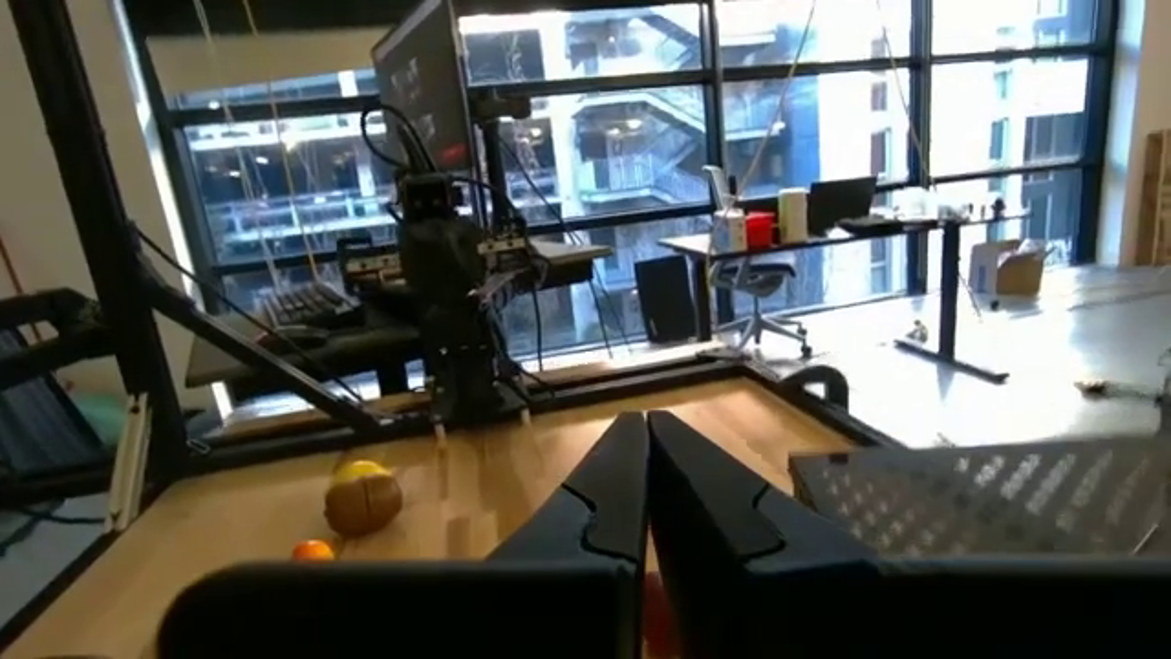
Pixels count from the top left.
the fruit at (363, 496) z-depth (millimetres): 527
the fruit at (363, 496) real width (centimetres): 6
